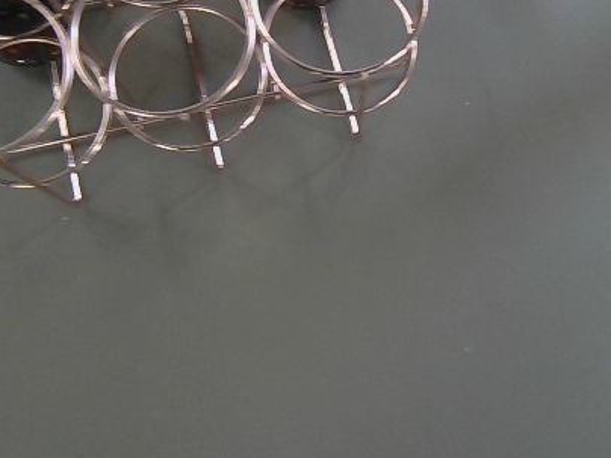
the spot at (350, 236) observed depth: 43.9 cm
the spot at (207, 245) observed depth: 43.7 cm
the spot at (383, 89) observed depth: 45.4 cm
the spot at (566, 180) observed depth: 44.5 cm
the spot at (430, 230) observed depth: 44.0 cm
the spot at (557, 171) observed depth: 44.6 cm
camera-to-spot at (446, 346) distance: 42.9 cm
